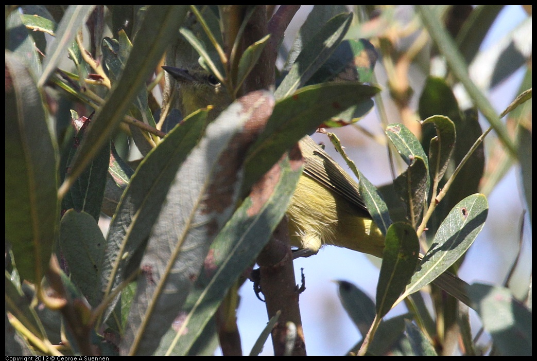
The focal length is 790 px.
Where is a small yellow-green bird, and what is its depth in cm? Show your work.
Position in the image: (315, 186)
Edge pixels: (162, 66), (465, 302)
Apparent span = sqrt((465 - 162)^2 + (302 - 66)^2) = 384 px
Actual span: about 11.6 cm
Depth = focal length * actual span / apparent span = 790 * 11.6 / 384 = 23.9 cm
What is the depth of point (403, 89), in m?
0.243
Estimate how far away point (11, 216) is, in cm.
12.6
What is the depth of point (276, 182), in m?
0.135
